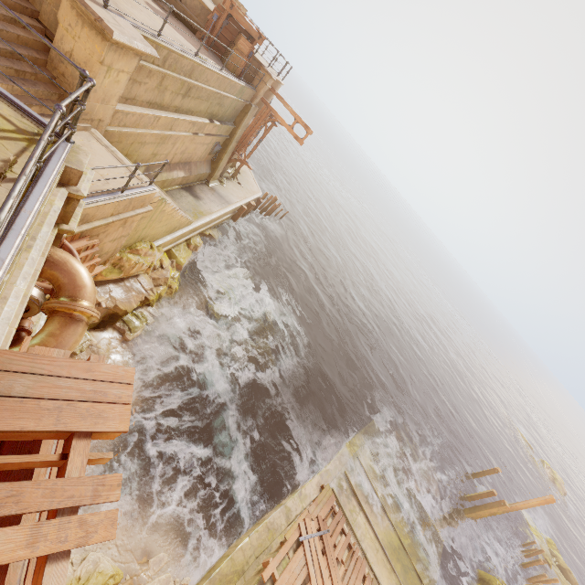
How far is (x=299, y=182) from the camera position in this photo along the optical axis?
48.3 meters

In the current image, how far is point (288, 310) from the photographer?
69.8ft

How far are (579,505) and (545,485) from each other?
2030 centimetres

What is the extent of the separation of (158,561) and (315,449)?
845cm

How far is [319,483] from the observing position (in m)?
12.3

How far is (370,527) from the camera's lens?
42.5 ft

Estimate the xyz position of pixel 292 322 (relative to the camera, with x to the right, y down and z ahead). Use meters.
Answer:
(0.03, 2.11, 20.73)

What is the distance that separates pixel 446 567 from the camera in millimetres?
16562

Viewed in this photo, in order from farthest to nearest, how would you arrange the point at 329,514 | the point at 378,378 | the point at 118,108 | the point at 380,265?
the point at 380,265 → the point at 378,378 → the point at 329,514 → the point at 118,108

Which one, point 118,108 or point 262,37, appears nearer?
point 118,108

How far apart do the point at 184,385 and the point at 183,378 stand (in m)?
0.25

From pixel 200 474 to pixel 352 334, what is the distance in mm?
18932

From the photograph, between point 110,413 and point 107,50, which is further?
point 107,50

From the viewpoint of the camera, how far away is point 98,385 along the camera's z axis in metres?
2.52

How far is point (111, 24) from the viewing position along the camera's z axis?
21.0 feet

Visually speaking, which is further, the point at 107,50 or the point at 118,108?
the point at 118,108

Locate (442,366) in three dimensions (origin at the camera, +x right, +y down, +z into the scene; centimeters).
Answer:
(2162, 1071, 4206)

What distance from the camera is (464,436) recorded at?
31.3 meters

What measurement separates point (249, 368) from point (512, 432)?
52.0m

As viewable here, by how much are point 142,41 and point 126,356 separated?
906 cm

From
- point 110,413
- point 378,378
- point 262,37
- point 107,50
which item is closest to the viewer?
point 110,413

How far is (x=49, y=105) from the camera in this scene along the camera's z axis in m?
6.83

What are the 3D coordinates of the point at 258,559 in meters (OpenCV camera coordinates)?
(-1.01, 7.88, 8.62)
